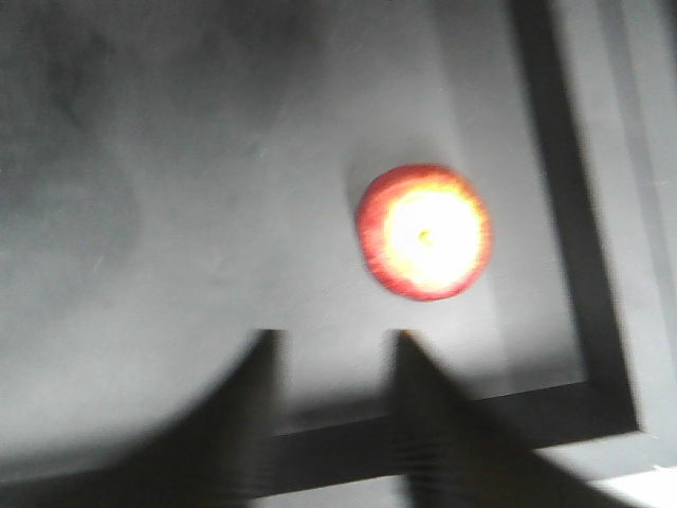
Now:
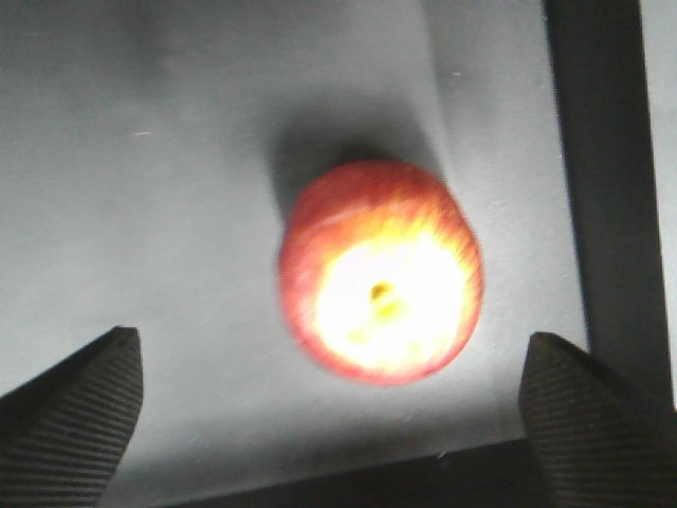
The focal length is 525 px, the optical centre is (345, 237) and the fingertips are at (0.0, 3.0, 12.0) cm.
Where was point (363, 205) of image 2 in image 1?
[413, 178]
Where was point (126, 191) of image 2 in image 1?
[249, 192]
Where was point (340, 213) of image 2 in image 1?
[399, 182]
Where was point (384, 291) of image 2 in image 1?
[427, 235]
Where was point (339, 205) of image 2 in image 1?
[398, 179]
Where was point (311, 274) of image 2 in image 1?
[382, 217]
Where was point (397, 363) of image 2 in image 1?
[436, 283]
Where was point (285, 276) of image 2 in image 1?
[363, 222]
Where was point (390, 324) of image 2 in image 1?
[432, 253]
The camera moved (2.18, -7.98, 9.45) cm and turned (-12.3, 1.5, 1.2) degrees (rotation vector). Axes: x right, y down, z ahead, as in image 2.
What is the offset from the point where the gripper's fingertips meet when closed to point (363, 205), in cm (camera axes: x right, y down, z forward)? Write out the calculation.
Same point in image 1: (413, 178)
Lens distortion: small
Without the rotation = (413, 178) rotated by (12.3, -1.5, -1.2) degrees = (399, 58)
Shift in y = 58 - 205 = -147 px
Pixels from centre = 58 - 237 = -179 px
Depth = (focal length * move down - pixels from centre * move ahead) / shift = (525 * (-7.98) - (-179) * 9.45) / (-147) = (-4189.5 - (-1691.55)) / (-147) = -2497.95 / (-147) = 17.0 cm
Right of the camera = (x - centre x) * depth / focal length = (363 - 345) * 17.0 / 525 = 0.6 cm
Down from the camera = (y - centre y) * depth / focal length = (205 - 237) * 17.0 / 525 = -1.0 cm
From the fingertips = (right, down, depth) - fingertips = (0.6, -1.0, 17.0) - (0.0, 3.0, 12.0) = (0.6, -4.0, 5.0) cm
Between the fingers? no
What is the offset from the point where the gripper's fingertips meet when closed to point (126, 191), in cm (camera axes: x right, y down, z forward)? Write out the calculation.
Same point in image 1: (249, 192)
Lens distortion: small
Without the rotation = (249, 192) rotated by (12.3, -1.5, -1.2) degrees = (228, 76)
Shift in y = 76 - 191 = -115 px
Pixels from centre = 76 - 237 = -161 px
Depth = (focal length * move down - pixels from centre * move ahead) / shift = (525 * (-7.98) - (-161) * 9.45) / (-115) = (-4189.5 - (-1521.45)) / (-115) = -2668.05 / (-115) = 23.2 cm
Right of the camera = (x - centre x) * depth / focal length = (126 - 345) * 23.2 / 525 = -9.7 cm
Down from the camera = (y - centre y) * depth / focal length = (191 - 237) * 23.2 / 525 = -2.0 cm
From the fingertips = (right, down, depth) - fingertips = (-9.7, -2.0, 23.2) - (0.0, 3.0, 12.0) = (-9.7, -5.0, 11.2) cm
Between the fingers? no
